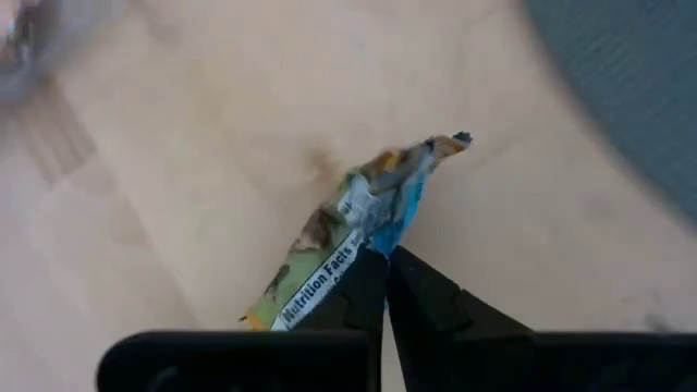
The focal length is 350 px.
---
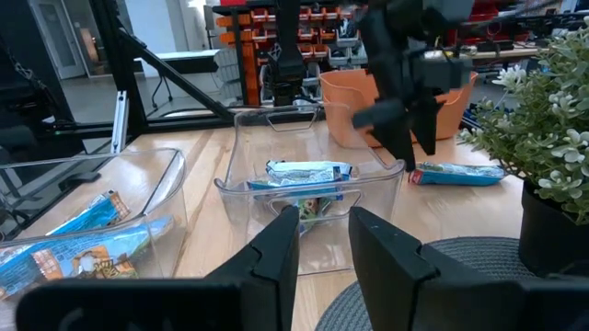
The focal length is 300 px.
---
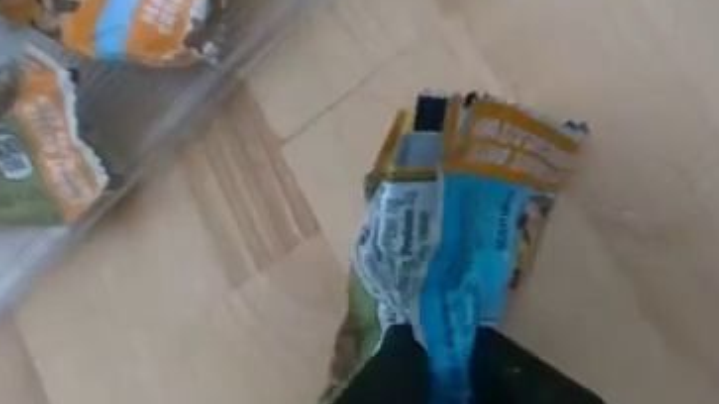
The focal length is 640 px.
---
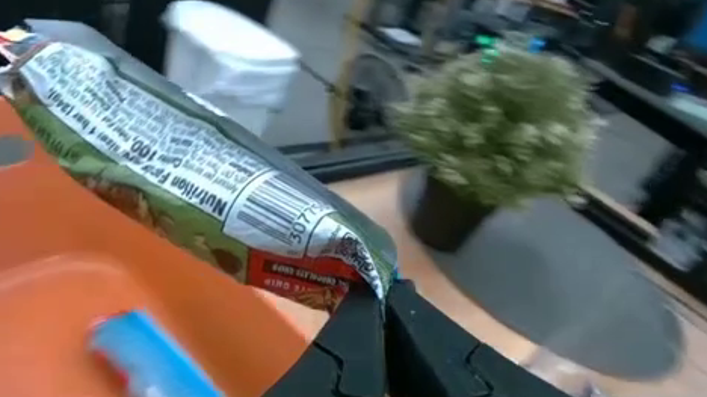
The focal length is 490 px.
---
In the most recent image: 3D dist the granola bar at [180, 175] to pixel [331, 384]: 2.6 in
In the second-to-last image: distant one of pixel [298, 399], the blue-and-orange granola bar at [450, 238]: Pixel [298, 399]
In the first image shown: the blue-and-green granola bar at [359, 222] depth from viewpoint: 4.1 in
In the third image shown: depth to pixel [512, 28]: 4.7 in
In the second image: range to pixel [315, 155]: 20.6 in
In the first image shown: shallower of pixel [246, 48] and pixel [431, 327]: Pixel [431, 327]
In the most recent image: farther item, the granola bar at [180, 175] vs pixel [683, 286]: Pixel [683, 286]
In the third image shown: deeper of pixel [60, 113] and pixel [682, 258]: Pixel [60, 113]
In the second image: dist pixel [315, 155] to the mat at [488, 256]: 11.7 in
